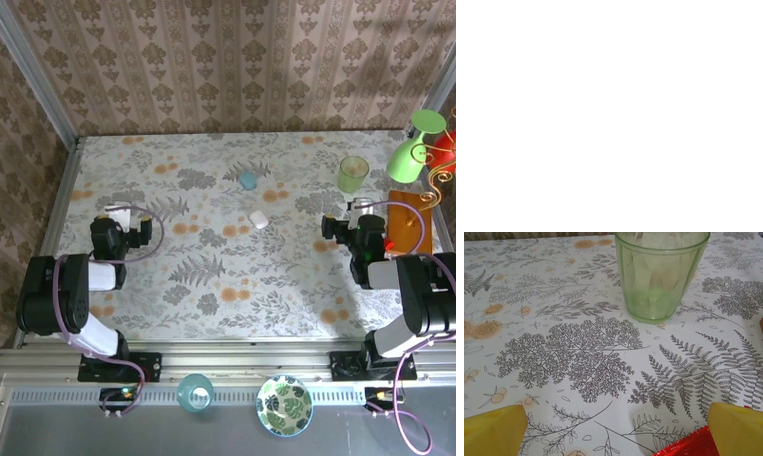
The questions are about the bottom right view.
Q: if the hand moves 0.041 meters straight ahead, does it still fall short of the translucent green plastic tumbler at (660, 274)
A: yes
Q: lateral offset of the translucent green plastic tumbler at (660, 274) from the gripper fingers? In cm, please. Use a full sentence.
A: For the fingers to line up with the translucent green plastic tumbler at (660, 274), the hand should shift 3.8 centimeters right.
